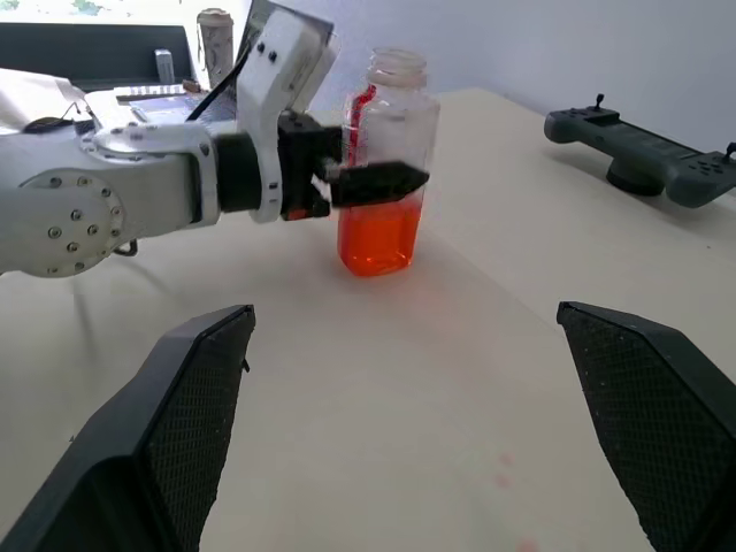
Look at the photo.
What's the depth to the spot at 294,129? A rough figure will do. The camera is 28 centimeters from the spot at 294,129.
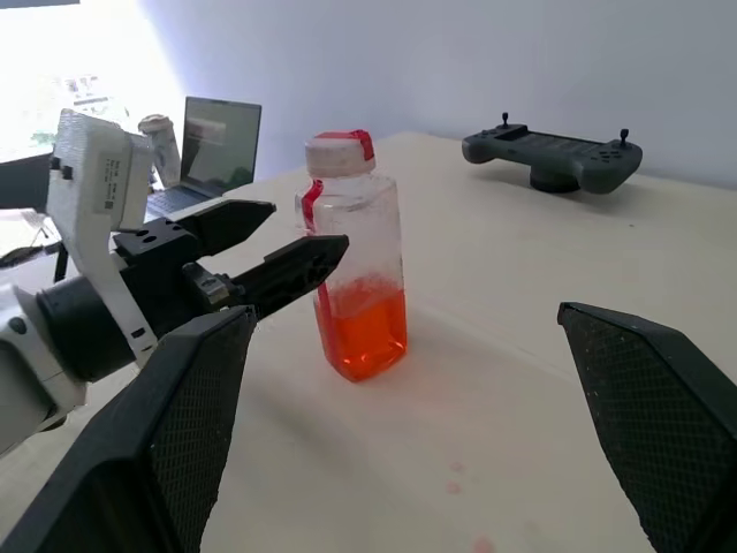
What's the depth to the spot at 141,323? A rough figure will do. The camera is 20 centimeters from the spot at 141,323.
